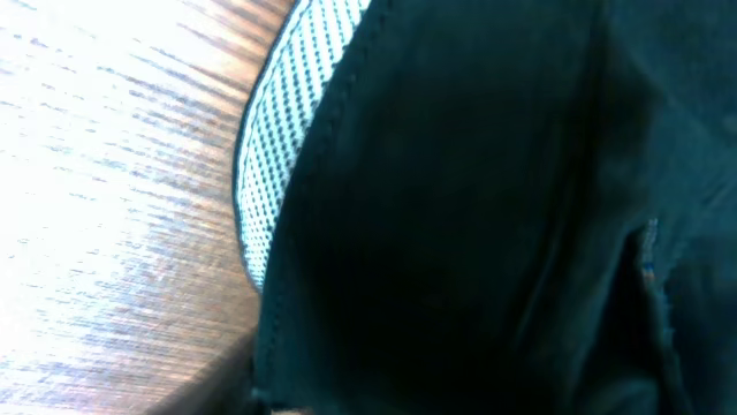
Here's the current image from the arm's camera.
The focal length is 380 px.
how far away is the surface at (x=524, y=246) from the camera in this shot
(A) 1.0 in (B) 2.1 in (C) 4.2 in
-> C
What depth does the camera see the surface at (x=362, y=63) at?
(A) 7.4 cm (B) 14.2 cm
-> A
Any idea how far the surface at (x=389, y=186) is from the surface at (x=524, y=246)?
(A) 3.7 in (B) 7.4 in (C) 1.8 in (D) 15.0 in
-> C
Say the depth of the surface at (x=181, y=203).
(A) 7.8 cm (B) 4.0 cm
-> A
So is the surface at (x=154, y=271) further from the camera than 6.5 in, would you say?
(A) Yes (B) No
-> B
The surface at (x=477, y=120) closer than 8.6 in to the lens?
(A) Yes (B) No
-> A
